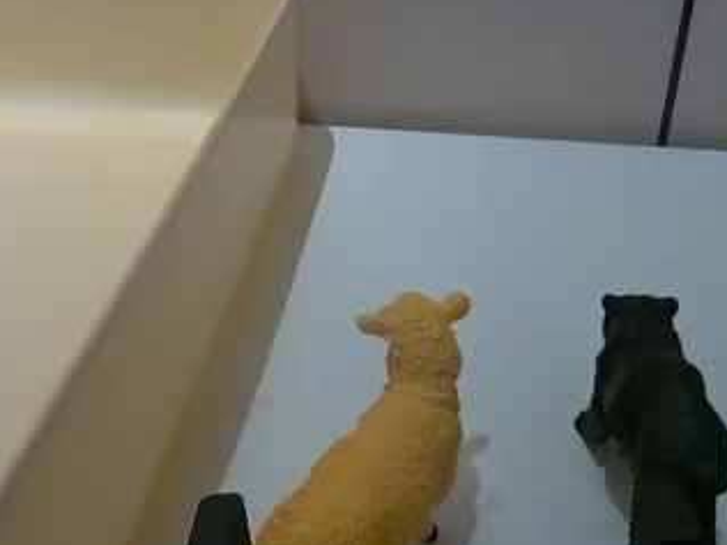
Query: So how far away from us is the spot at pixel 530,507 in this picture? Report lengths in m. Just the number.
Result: 0.258
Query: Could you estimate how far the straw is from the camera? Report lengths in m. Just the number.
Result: No straw visible.
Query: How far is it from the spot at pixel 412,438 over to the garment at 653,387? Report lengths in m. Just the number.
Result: Not in the image.
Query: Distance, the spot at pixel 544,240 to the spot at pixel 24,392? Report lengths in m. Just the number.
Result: 0.199
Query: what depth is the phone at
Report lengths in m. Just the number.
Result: Not in this picture.
